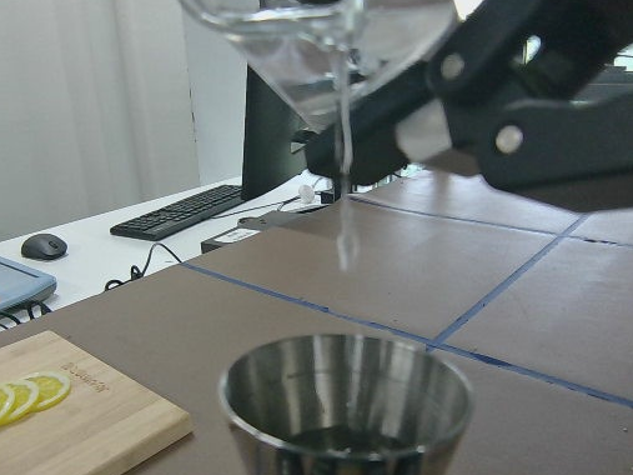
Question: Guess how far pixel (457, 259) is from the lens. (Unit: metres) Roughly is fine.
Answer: 0.80

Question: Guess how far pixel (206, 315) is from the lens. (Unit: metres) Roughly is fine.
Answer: 0.65

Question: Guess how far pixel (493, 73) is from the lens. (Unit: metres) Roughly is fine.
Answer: 0.14

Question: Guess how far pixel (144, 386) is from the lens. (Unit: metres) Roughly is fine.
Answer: 0.48

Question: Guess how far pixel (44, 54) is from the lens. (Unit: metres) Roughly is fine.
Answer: 2.53

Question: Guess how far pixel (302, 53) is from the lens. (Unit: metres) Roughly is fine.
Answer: 0.16

